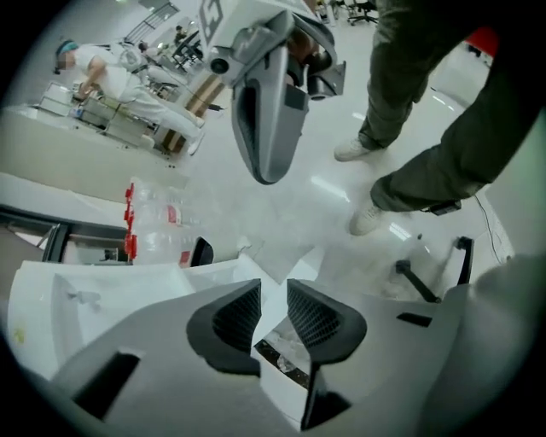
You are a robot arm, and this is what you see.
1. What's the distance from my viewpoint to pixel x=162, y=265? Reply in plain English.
The distance between the lens and pixel x=162, y=265 is 30.4 cm.
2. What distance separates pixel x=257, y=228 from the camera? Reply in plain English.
The estimated depth of pixel x=257, y=228 from the camera is 68.5 cm.
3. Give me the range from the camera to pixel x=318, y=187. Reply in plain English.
Pixel x=318, y=187 has a depth from the camera of 60.4 cm.
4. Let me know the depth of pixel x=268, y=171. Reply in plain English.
Pixel x=268, y=171 has a depth from the camera of 8.8 cm.
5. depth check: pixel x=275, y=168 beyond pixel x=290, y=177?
No
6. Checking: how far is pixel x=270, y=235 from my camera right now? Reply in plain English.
Pixel x=270, y=235 appears at a camera distance of 65.1 cm.
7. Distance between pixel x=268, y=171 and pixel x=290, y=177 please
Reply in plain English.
The distance separating pixel x=268, y=171 and pixel x=290, y=177 is roughly 61.1 cm.
